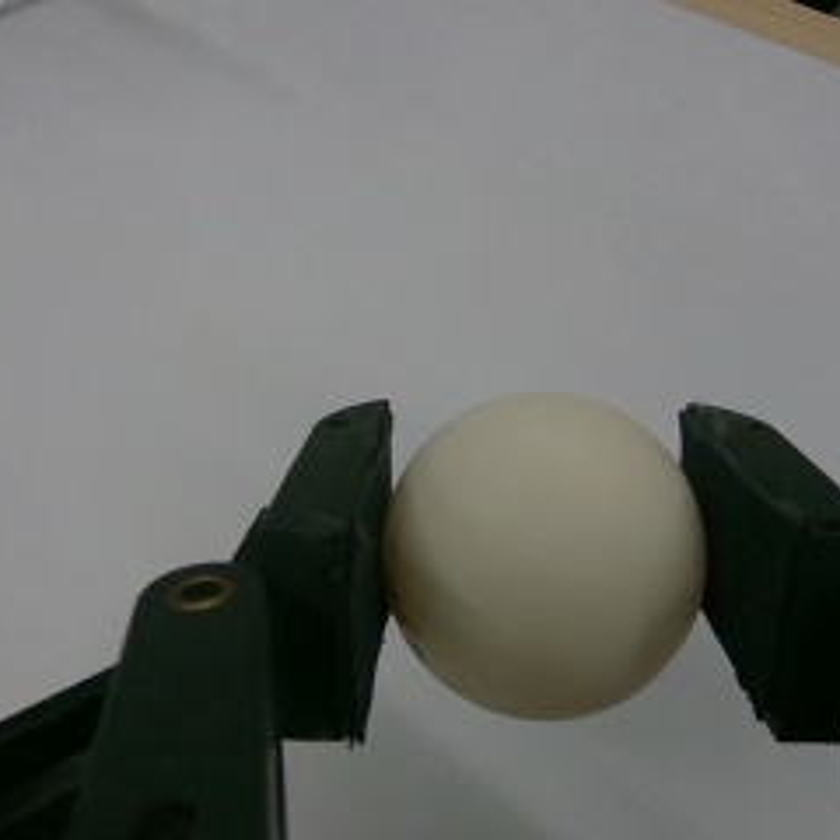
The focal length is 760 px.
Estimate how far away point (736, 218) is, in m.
0.255
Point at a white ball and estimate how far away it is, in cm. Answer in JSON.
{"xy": [544, 565], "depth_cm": 7.4}
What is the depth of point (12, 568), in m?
0.168
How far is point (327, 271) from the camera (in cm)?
22.8
